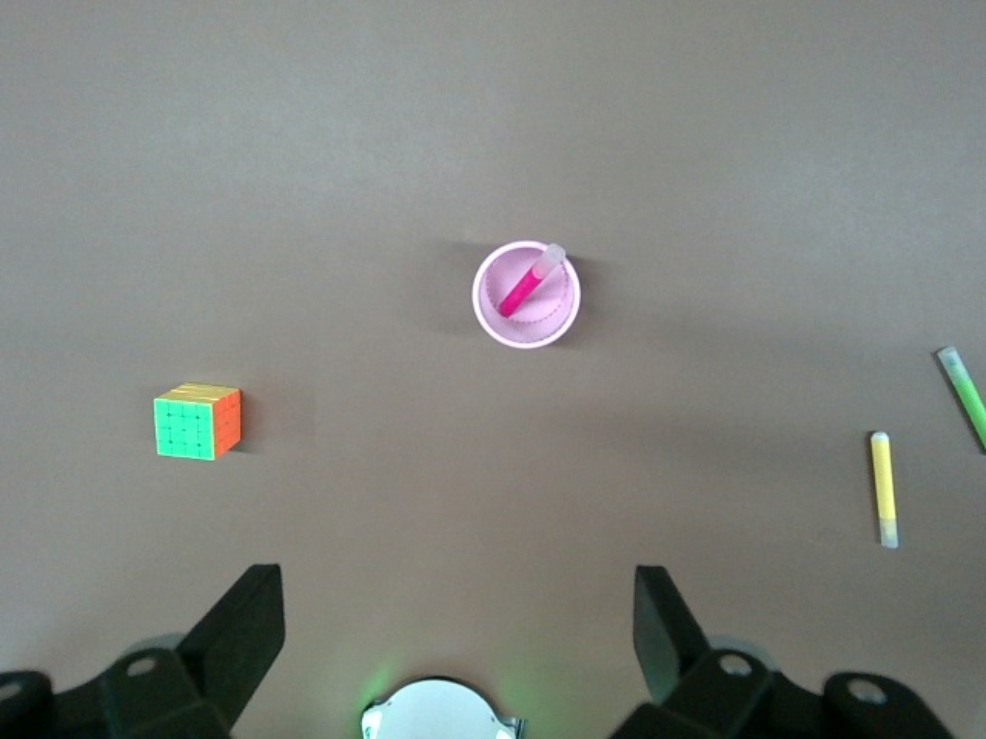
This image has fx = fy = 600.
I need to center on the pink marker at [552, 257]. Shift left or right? right
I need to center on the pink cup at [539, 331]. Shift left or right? right
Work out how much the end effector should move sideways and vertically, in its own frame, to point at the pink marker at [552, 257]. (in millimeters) right: 54 mm; up: 130 mm
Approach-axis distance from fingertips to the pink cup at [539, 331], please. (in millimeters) ~390 mm
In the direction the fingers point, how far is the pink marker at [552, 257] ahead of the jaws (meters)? ~0.334 m
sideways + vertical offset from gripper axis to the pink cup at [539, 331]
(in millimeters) right: 48 mm; up: 69 mm
